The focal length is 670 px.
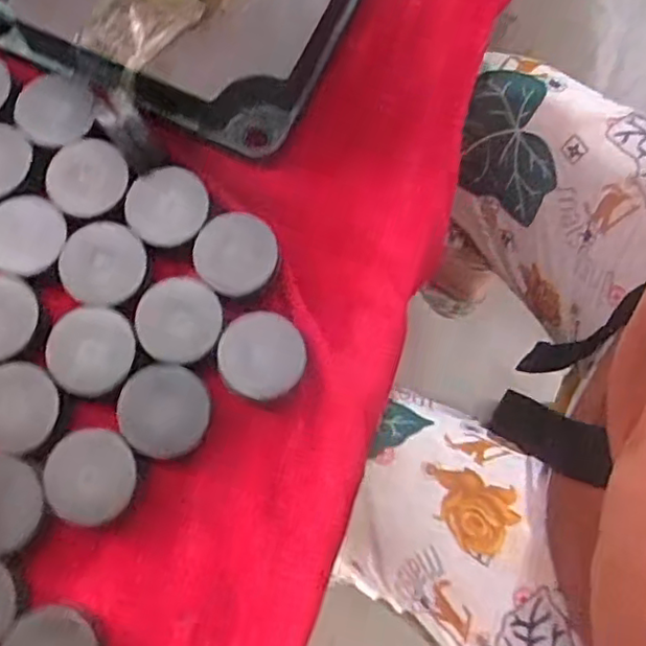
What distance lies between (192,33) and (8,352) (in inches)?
5.65

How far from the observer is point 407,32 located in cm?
32.8

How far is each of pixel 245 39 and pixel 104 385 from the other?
0.150 metres

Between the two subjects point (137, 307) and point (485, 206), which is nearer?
point (137, 307)

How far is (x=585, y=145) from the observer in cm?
43.6

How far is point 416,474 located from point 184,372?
0.191 meters

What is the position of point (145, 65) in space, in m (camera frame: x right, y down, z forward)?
(-0.070, -0.101, 0.263)

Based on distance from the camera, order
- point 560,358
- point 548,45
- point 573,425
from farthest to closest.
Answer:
point 548,45
point 560,358
point 573,425

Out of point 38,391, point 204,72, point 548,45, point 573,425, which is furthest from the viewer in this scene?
point 548,45

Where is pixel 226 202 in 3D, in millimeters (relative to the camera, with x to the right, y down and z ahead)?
(-39, -49, 274)

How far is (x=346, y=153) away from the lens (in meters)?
0.291

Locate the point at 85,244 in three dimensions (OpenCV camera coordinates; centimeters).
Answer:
(-9.2, -3.1, 25.9)

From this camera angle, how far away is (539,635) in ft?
1.200

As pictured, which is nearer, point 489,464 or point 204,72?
point 204,72

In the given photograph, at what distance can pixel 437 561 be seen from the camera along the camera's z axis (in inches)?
14.95

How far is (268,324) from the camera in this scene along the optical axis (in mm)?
255

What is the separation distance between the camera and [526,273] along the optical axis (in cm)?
50.7

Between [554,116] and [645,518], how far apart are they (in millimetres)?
284

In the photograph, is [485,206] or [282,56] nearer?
[282,56]

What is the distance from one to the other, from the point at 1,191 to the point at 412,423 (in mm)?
263

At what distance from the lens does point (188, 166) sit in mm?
271

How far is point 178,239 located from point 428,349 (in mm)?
867

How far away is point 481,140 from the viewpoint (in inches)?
17.95
